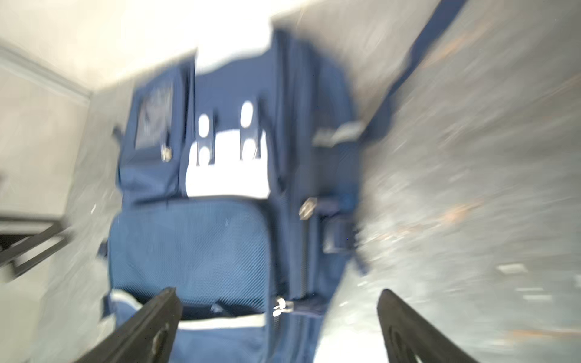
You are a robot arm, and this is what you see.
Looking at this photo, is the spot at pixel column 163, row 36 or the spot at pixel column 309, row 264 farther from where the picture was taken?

the spot at pixel column 163, row 36

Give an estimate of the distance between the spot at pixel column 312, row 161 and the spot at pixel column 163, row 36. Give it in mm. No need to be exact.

about 486 millimetres

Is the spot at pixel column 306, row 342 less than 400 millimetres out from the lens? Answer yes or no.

yes

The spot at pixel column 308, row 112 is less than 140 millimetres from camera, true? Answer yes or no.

no

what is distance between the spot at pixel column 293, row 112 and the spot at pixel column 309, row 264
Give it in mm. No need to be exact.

about 143 millimetres

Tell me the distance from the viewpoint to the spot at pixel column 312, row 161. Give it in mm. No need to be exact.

about 207 millimetres

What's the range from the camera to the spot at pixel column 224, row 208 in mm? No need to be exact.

about 204 millimetres

